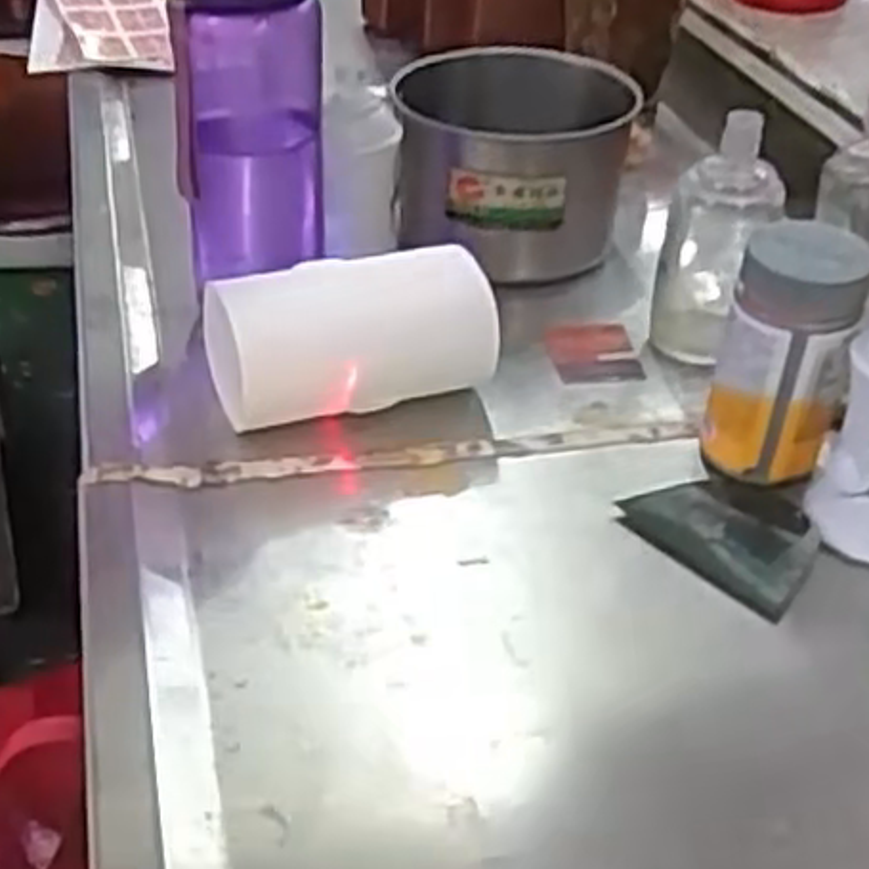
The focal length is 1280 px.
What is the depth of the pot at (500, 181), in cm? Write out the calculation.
Edge pixels: (392, 105), (642, 105)
True size ≈ 14.8 cm
Size in the image = 642 - 392 = 250 px
Distance = focal length · true size / size in the image = 1280 · 14.8 / 250 = 75.8 cm
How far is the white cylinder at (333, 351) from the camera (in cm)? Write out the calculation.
Edge pixels: (207, 358), (498, 312)
True size ≈ 14.4 cm
Size in the image = √((498 - 207)² + (358 - 312)²) = 295 px
Distance = focal length · true size / size in the image = 1280 · 14.4 / 295 = 62.5 cm
